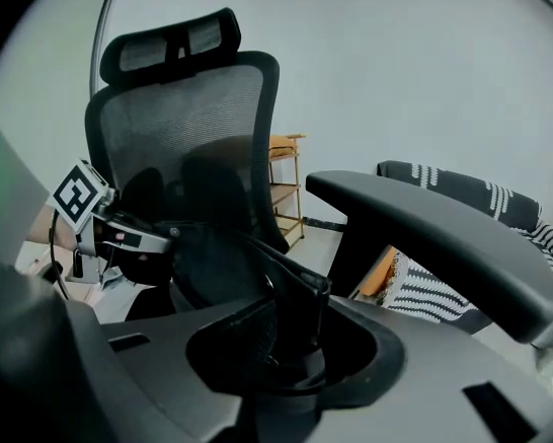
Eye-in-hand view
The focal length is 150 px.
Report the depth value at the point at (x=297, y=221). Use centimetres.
128.6
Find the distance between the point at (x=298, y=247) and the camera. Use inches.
49.0
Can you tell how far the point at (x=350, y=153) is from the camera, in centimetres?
97.2
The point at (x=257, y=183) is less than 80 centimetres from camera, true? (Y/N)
Y
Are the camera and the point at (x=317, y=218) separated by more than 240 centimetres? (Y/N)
N
